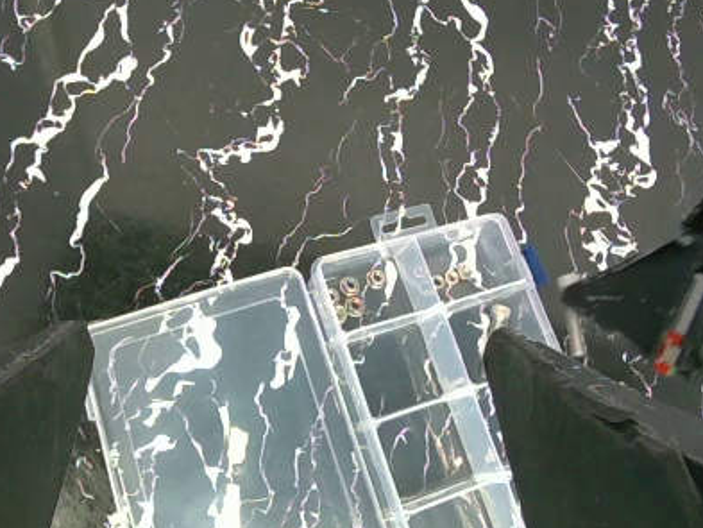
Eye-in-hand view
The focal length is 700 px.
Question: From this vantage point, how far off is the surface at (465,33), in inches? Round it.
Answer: About 21 inches.

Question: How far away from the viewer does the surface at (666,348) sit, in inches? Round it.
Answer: About 13 inches.

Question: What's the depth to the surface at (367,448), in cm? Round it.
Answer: About 39 centimeters.

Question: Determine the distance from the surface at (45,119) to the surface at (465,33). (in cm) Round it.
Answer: About 32 centimeters.

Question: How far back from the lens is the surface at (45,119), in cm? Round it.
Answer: About 43 centimeters.

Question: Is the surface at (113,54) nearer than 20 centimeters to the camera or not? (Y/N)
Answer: N.

